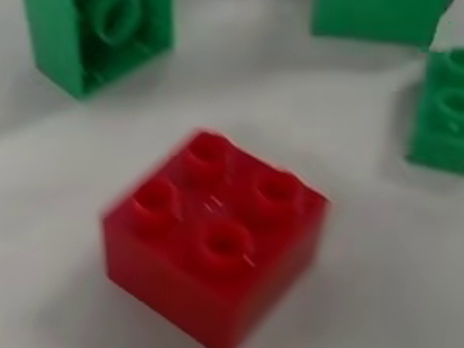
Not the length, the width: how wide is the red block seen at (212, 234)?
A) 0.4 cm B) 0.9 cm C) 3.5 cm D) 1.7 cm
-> C
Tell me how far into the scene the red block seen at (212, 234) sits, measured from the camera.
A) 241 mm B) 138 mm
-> B
